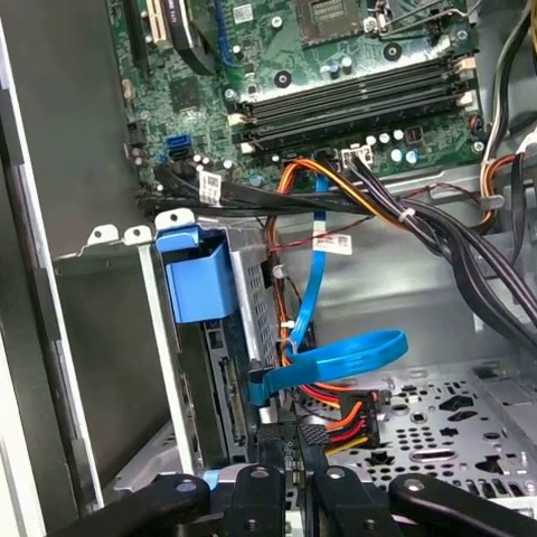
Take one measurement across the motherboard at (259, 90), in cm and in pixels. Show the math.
Real span ≈ 24.1 cm
Opposite edges: (124, 97), (475, 80)
Span in pixels = √((475 - 124)² + (97 - 80)²) = 351 px
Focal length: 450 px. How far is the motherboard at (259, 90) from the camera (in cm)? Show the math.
Distance from the camera = focal length · real span / span in pixels = 450 · 24.1 / 351 = 30.9 cm
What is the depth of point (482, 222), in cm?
26.8
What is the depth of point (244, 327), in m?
0.197
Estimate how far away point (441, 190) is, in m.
0.302
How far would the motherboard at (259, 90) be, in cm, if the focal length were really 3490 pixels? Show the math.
Distance from the camera = focal length · real span / span in pixels = 3490 · 24.1 / 351 = 239.6 cm
